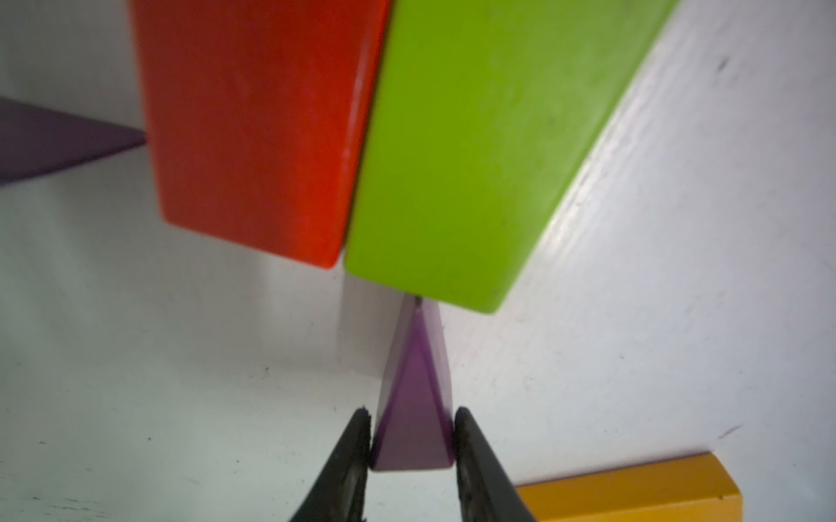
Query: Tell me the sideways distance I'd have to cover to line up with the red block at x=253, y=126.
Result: 2.2 centimeters to the left
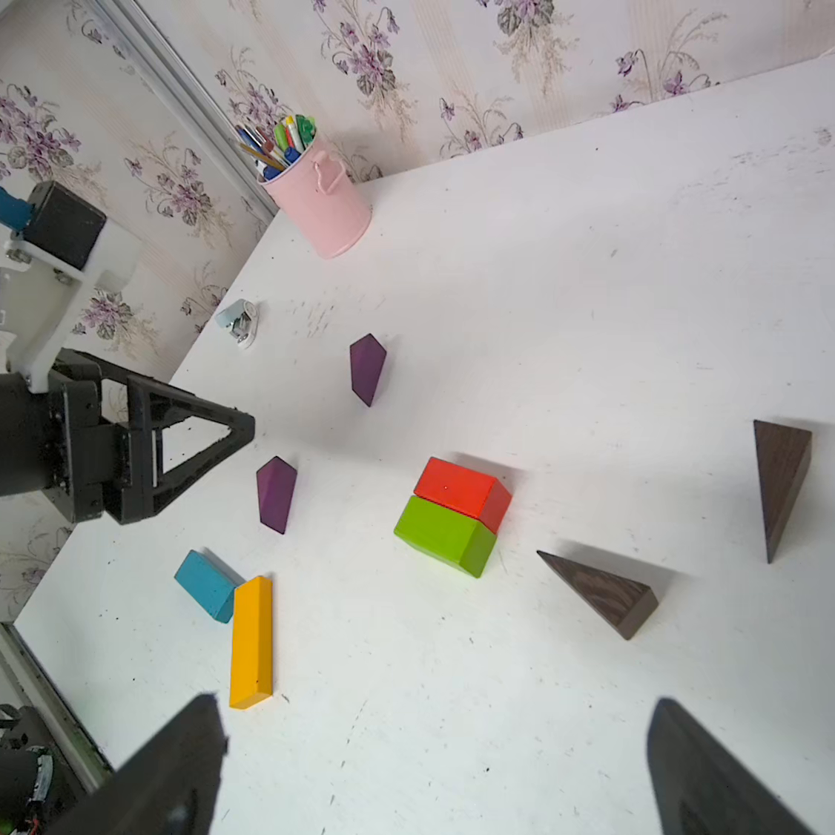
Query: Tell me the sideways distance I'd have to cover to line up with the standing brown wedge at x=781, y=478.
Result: 17.9 centimeters to the right
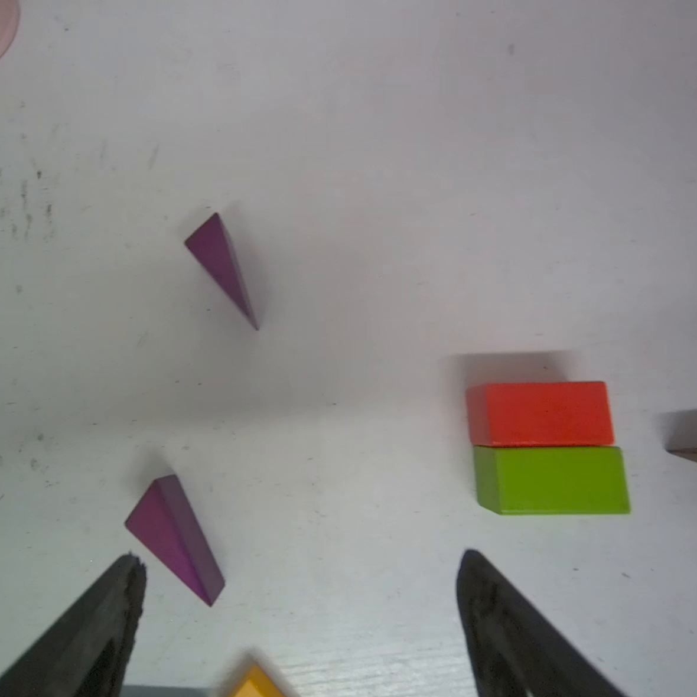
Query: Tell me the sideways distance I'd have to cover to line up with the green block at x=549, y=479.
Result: 11.9 centimeters to the right
